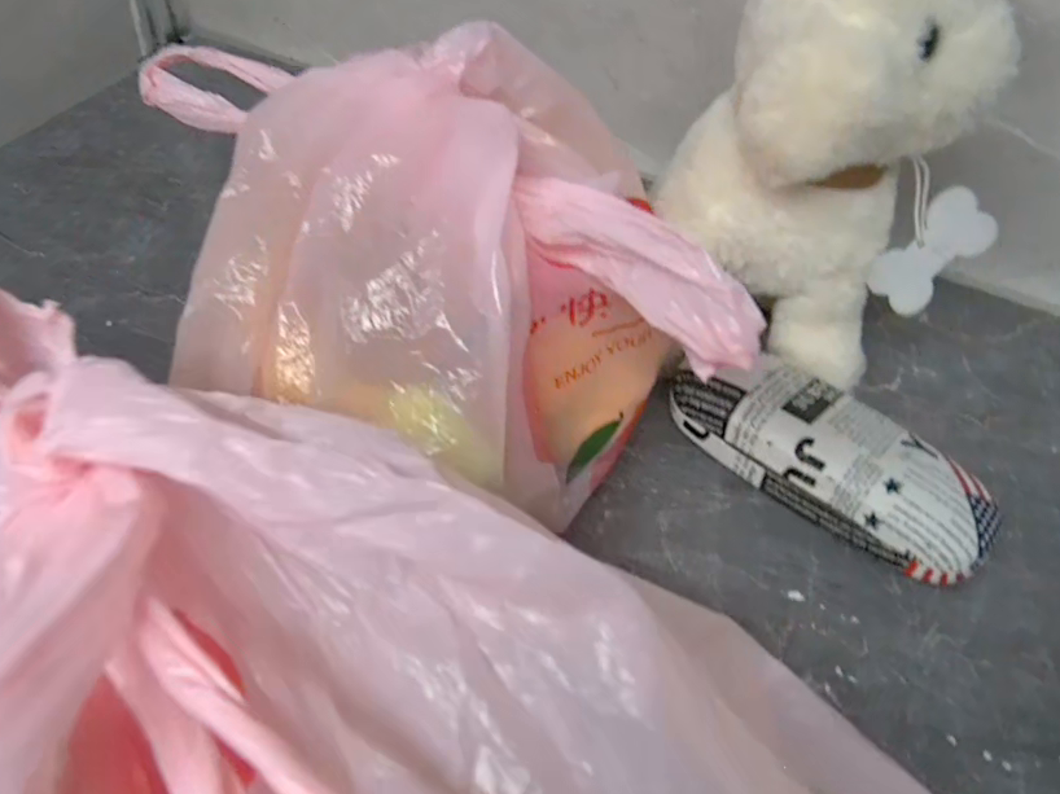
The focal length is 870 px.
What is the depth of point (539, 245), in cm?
31.5
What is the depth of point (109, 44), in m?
0.761
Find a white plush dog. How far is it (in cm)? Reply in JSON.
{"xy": [881, 27], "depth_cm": 31.8}
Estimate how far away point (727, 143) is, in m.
0.399
